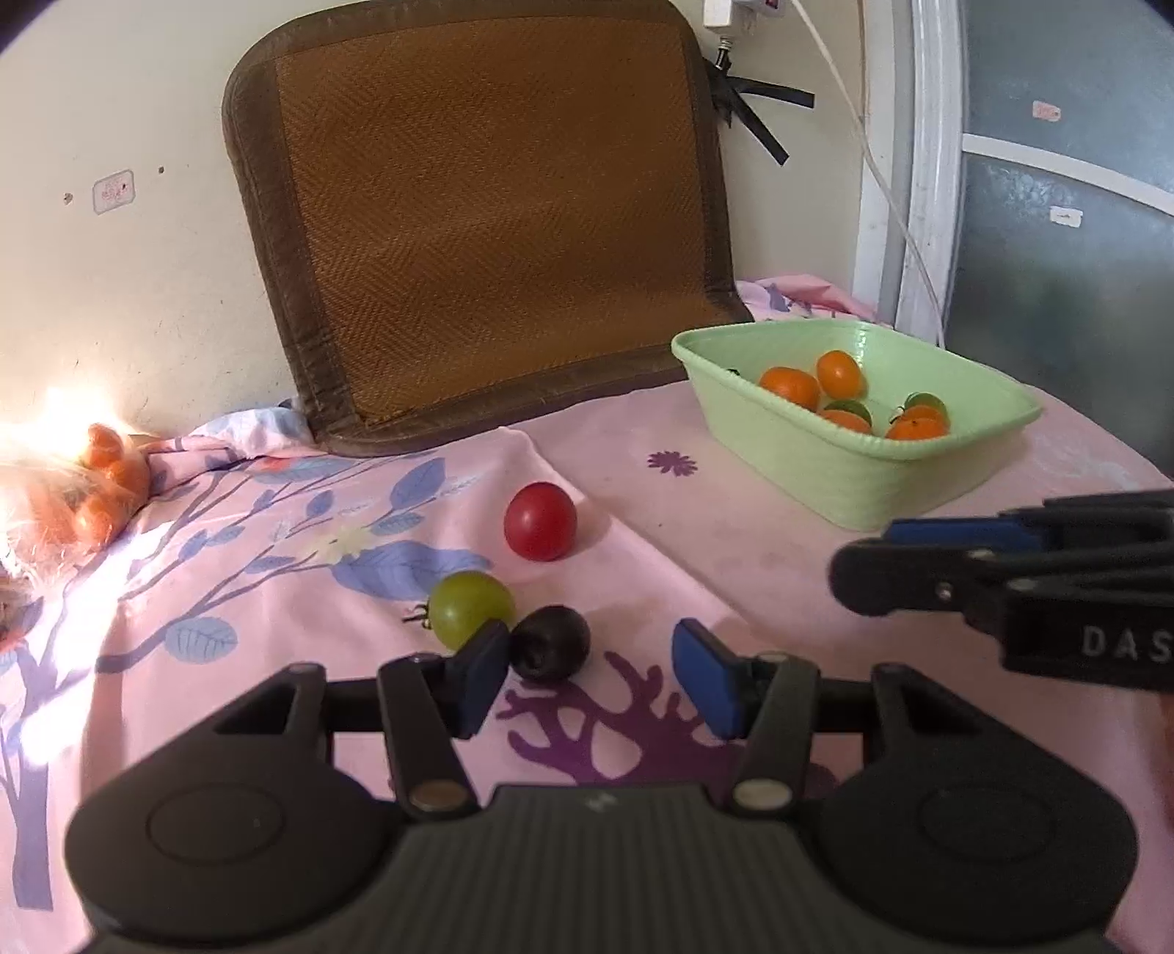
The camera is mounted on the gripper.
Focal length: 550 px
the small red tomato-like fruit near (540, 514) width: 2.7 cm
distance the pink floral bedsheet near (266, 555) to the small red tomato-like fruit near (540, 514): 13.6 cm
